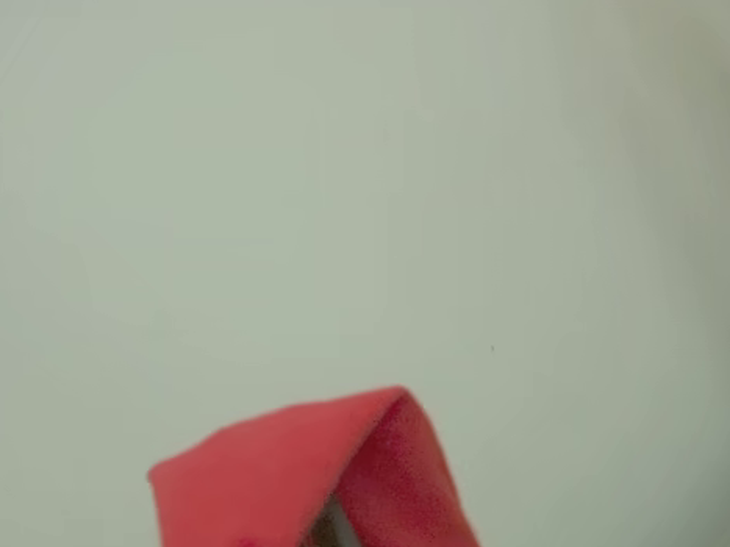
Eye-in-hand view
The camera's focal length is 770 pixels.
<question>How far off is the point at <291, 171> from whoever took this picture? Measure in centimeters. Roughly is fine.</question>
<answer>86 centimeters</answer>
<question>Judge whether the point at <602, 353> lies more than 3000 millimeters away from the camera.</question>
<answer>no</answer>
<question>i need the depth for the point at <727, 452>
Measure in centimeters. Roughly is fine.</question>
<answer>118 centimeters</answer>
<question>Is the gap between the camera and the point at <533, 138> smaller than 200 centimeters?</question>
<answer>yes</answer>
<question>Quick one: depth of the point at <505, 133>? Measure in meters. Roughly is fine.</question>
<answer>1.09 meters</answer>
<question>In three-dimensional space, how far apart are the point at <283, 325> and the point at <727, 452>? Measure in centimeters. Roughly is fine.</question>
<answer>76 centimeters</answer>
